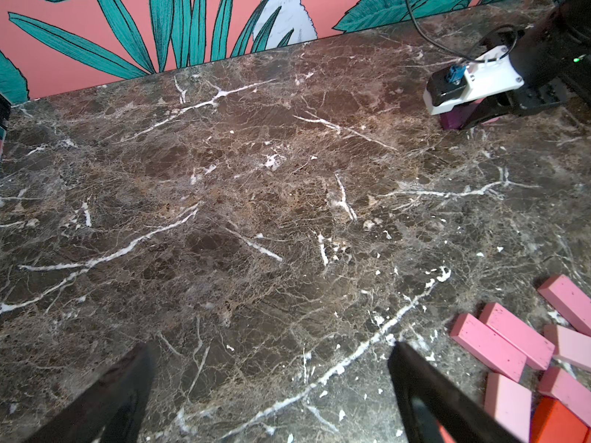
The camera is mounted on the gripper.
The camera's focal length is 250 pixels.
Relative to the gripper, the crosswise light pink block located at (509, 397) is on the right.
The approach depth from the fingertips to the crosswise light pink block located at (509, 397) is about 7.4 cm.
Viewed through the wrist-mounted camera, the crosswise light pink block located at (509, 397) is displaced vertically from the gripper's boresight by 16.4 cm down.
